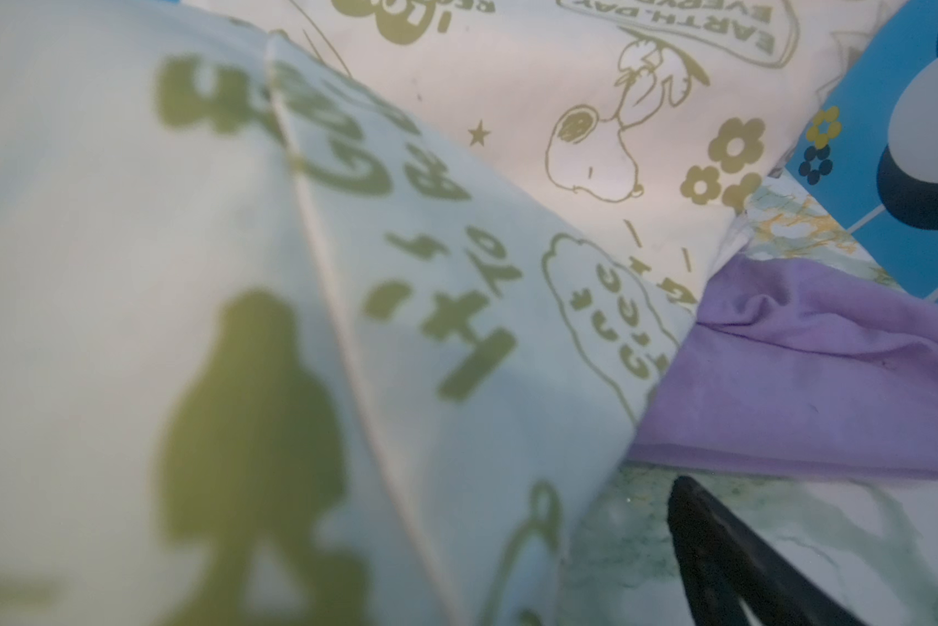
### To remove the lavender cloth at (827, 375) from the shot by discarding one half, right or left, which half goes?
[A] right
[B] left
A

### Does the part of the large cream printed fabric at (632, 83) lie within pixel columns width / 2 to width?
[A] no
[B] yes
B

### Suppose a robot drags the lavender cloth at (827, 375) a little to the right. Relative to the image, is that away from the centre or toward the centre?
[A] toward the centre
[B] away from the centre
B

